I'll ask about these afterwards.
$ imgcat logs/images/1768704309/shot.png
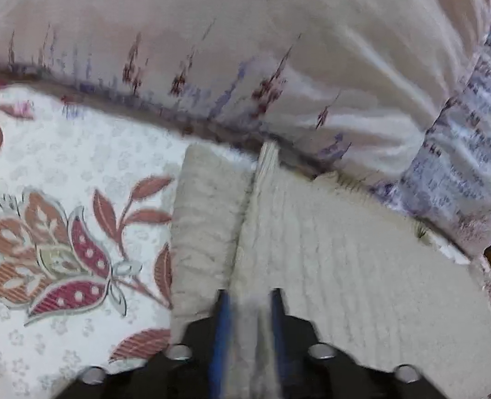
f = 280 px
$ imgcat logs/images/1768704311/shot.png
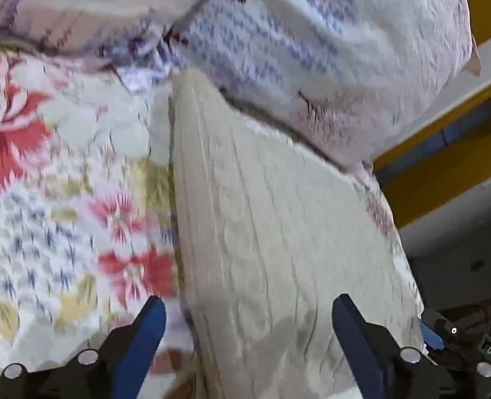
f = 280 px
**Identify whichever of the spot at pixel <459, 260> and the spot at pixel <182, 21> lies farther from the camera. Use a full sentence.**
When the spot at pixel <459, 260> and the spot at pixel <182, 21> are compared by camera distance, the farther is the spot at pixel <459, 260>.

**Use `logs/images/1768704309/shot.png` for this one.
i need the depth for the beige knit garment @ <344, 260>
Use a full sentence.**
The image puts the beige knit garment @ <344, 260> at a depth of 0.203m.

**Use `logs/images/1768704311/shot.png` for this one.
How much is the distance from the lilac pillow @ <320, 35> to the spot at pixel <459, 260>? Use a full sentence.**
The real-world distance between the lilac pillow @ <320, 35> and the spot at pixel <459, 260> is approximately 3.884m.

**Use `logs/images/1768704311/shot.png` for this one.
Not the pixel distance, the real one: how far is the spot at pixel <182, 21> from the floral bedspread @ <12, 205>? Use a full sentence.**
A straight line from the spot at pixel <182, 21> to the floral bedspread @ <12, 205> would be 0.225m long.

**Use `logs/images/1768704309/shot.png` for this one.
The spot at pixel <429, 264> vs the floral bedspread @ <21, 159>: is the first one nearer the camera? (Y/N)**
N

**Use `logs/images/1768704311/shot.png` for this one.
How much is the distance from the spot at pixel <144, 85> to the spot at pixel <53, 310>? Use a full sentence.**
Between the spot at pixel <144, 85> and the spot at pixel <53, 310>, the distance is 0.181m.

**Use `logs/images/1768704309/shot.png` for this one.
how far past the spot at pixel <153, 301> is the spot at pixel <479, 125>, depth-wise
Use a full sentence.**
Relative to the spot at pixel <153, 301>, the spot at pixel <479, 125> is further back by 0.174m.

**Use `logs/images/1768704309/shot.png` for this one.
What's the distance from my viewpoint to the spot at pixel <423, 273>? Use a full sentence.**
The distance from the camera to the spot at pixel <423, 273> is 0.267m.

